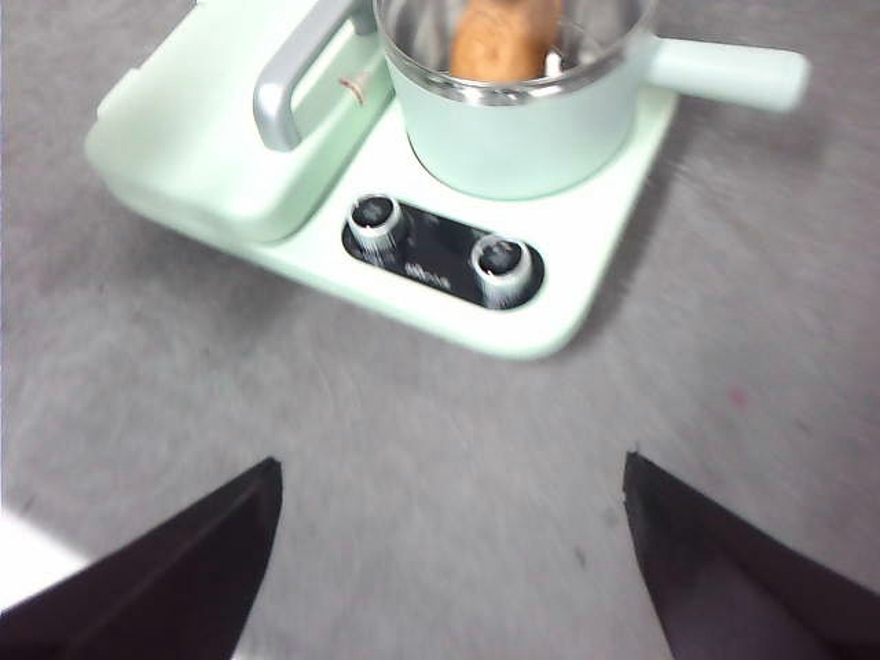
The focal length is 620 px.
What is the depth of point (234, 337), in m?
0.436
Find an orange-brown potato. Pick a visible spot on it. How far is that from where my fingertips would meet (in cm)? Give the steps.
Where the fingertips would meet: at (456, 476), depth ~ 12.3 cm
Orange-brown potato: at (505, 37), depth ~ 35.1 cm
Ahead = object depth - fingertip depth = 35.1 - 12.3 = 22.8 cm
Right of the fingertips ~ 2.9 cm
Down from the fingertips ~ -19.3 cm
Straight-line distance = sqrt(ahead**2 + right**2 + down**2) = sqrt(22.8**2 + 2.9**2 + (-19.3)**2) = 30.0 cm
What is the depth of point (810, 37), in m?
0.491
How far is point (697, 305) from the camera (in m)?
0.401
